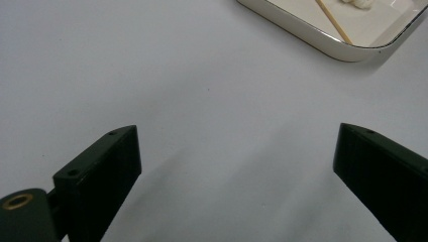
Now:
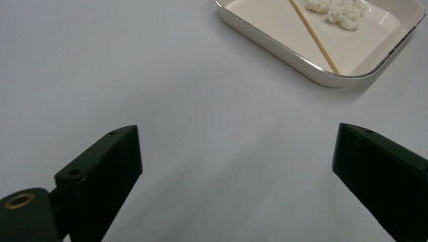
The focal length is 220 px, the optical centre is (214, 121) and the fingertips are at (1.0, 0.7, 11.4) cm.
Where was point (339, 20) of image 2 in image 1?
[352, 0]
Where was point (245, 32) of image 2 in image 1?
[260, 9]
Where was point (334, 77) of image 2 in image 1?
[351, 47]
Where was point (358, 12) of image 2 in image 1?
out of view
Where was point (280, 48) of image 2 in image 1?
[295, 22]
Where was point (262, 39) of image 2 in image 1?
[277, 15]
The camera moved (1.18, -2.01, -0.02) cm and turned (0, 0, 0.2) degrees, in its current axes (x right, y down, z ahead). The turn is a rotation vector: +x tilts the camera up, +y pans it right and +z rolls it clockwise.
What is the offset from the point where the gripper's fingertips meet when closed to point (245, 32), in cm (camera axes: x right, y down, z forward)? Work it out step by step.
Same point in image 1: (260, 9)
Lens distortion: small
Corrected for the turn = (260, 9) rotated by (0, 0, -0.2) degrees = (260, 9)
Shift in y = 9 − 32 = -23 px
Pixels from centre = 9 − 121 = -112 px
Depth = (focal length × move down − pixels from centre × move ahead) / shift = (220 × (-2.01) − (-112) × (-0.02)) / (-23) = (-442.2 − 2.24) / (-23) = -444.44 / (-23) = 19.3 cm
Right of the camera = (x − centre x) × depth / focal length = (245 − 214) × 19.3 / 220 = 2.7 cm
Down from the camera = (y − centre y) × depth / focal length = (32 − 121) × 19.3 / 220 = -7.8 cm
Offset = (right, down, depth) − fingertips = (2.7, -7.8, 19.3) − (1.0, 0.7, 11.4) = (1.7, -8.5, 7.9) cm
Is that point where the fingertips would close? no
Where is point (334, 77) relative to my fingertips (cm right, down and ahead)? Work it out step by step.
Same point in image 1: (351, 47)
Lens distortion: small
Corrected for the turn = (351, 47) rotated by (0, 0, -0.2) degrees = (351, 47)
Shift in y = 47 − 77 = -30 px
Pixels from centre = 47 − 121 = -74 px
Depth = (focal length × move down − pixels from centre × move ahead) / shift = (220 × (-2.01) − (-74) × (-0.02)) / (-30) = (-442.2 − 1.48) / (-30) = -443.68 / (-30) = 14.8 cm
Right of the camera = (x − centre x) × depth / focal length = (334 − 214) × 14.8 / 220 = 8.1 cm
Down from the camera = (y − centre y) × depth / focal length = (77 − 121) × 14.8 / 220 = -3.0 cm
Offset = (right, down, depth) − fingertips = (8.1, -3.0, 14.8) − (1.0, 0.7, 11.4) = (7.1, -3.7, 3.4) cm
Is that point where the fingertips would close? no
